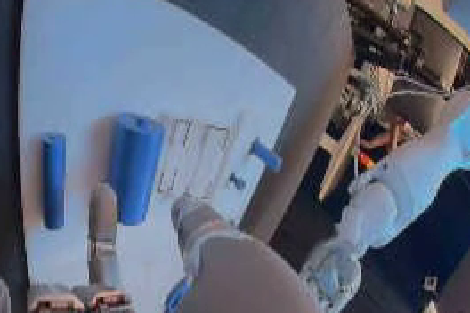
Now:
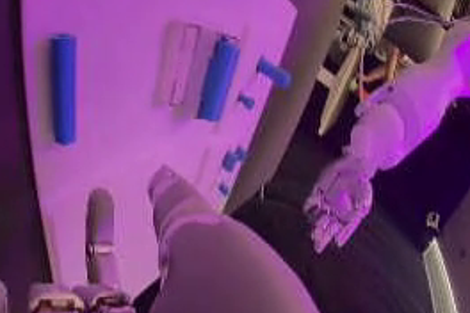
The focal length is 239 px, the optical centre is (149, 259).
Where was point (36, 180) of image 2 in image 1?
[26, 255]
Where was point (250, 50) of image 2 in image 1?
[243, 134]
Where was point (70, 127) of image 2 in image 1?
[59, 215]
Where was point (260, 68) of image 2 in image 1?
[254, 150]
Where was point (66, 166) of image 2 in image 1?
[55, 244]
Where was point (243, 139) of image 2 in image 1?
[234, 215]
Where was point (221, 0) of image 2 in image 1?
[215, 91]
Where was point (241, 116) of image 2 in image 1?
[232, 195]
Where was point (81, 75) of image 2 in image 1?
[71, 167]
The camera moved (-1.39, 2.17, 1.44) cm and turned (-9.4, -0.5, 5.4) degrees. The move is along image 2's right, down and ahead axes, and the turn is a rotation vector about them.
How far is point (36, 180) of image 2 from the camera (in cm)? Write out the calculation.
Match in image 1: (26, 255)
Lens distortion: too large to triangulate
Depth ≈ 14.3 cm
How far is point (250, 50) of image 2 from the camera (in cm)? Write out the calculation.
Match in image 1: (243, 134)
Lens distortion: too large to triangulate
Depth ≈ 22.8 cm
